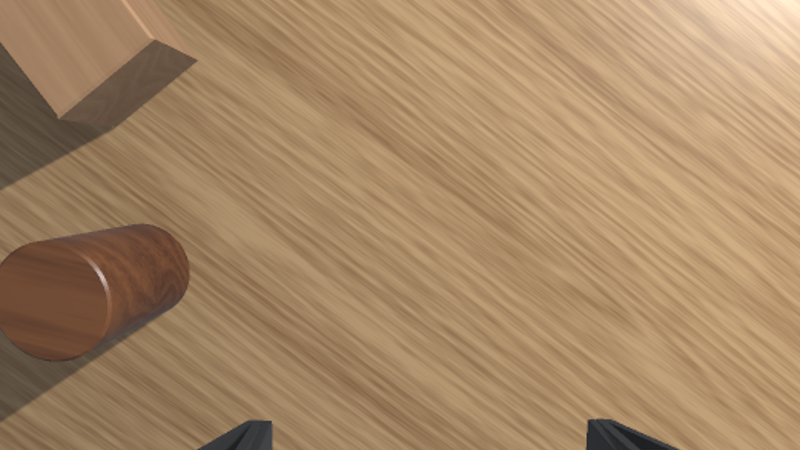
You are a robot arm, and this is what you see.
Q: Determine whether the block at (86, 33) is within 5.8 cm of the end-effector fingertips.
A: no
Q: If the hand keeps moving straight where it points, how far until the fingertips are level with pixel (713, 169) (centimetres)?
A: Along the gripper's pointing direction, pixel (713, 169) lies ahead of the fingertips by 9 cm.
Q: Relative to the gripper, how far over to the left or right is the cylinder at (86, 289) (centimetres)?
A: The left-right offset of the cylinder at (86, 289) with respect to the end effector is 8 cm left.
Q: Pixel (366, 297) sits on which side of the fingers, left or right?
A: Relative to the gripper, pixel (366, 297) is on the left.
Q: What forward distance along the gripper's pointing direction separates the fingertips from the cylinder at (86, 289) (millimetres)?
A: The fingertips would draw level with the cylinder at (86, 289) after a forward move of 45 mm.
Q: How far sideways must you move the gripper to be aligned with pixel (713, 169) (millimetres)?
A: To be in line with pixel (713, 169), the fingertips should slide 97 mm right.
